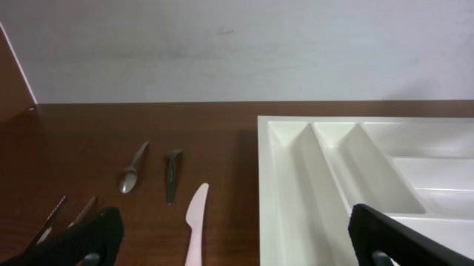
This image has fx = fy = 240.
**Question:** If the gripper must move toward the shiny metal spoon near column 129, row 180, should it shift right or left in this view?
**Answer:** left

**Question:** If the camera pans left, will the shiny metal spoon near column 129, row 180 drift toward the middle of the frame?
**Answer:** yes

